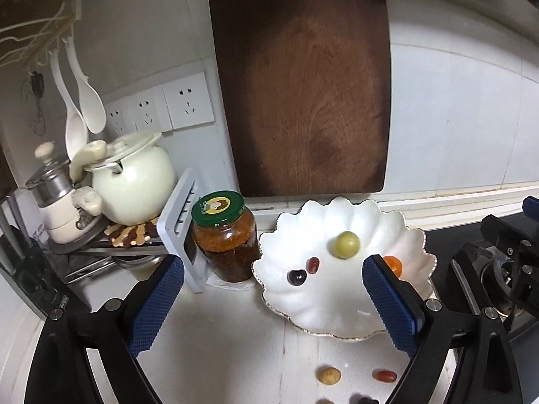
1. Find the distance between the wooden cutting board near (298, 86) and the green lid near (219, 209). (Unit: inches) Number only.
8.5
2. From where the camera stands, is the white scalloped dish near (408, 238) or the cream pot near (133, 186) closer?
cream pot
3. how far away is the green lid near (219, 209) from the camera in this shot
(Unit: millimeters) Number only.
336
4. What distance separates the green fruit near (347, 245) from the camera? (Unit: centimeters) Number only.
38.1
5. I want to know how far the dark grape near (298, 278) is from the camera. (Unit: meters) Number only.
0.353
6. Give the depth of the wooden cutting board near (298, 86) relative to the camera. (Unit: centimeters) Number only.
32.2
